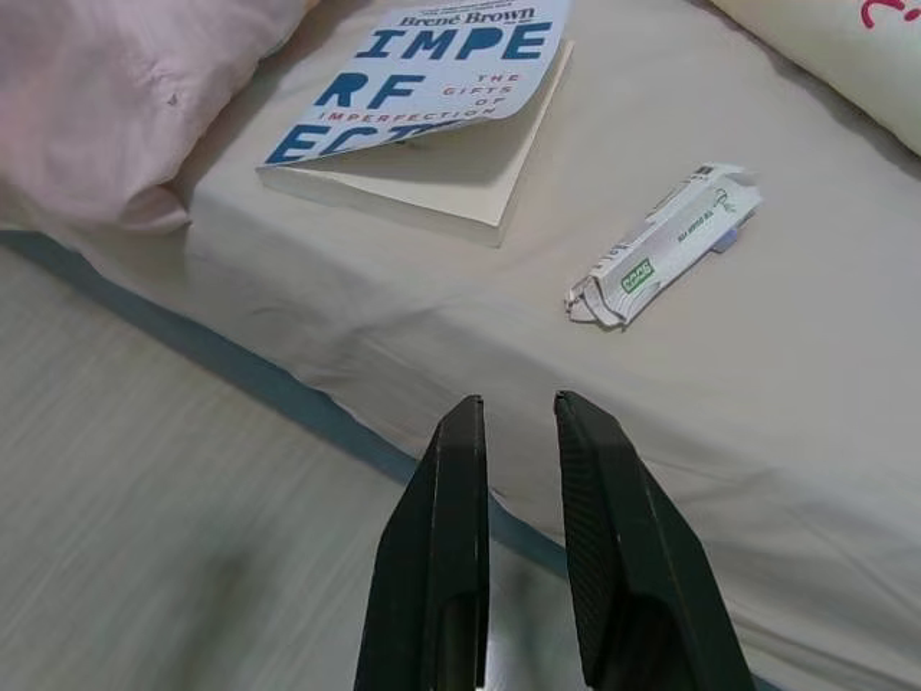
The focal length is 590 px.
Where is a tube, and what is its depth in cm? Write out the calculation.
Position in the image: (662, 245)
Opposite edges: (640, 226), (684, 274)
Span in pixels = sqrt((684 - 640)^2 + (274 - 226)^2) = 65 px
Physical span: about 3.3 cm
Distance = focal length * physical span / span in pixels = 590 * 3.3 / 65 = 30.0 cm
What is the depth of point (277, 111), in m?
0.361
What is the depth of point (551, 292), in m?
0.294
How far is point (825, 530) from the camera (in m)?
0.253
